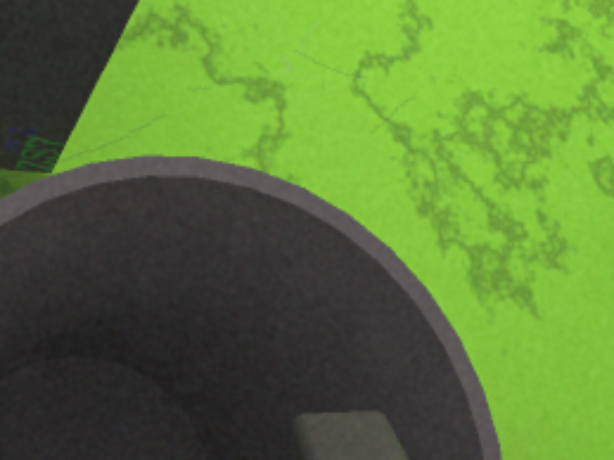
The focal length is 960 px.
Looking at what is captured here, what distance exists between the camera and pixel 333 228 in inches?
5.52

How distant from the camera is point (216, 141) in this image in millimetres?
230

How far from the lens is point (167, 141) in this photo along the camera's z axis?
225mm

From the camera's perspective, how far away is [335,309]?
0.154 meters

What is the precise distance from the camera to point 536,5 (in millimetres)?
283

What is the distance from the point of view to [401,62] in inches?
10.19
